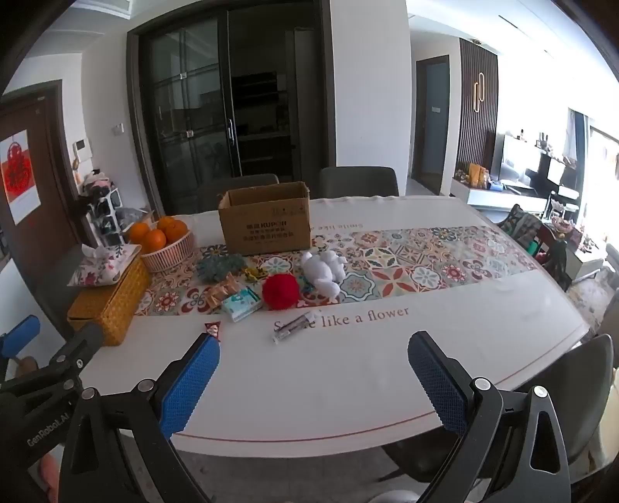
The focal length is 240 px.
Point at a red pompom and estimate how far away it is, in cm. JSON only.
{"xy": [280, 289], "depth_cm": 46.6}
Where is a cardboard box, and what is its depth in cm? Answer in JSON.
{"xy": [267, 219], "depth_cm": 58.5}
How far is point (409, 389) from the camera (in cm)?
32.7
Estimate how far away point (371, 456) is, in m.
0.25
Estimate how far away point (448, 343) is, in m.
0.39
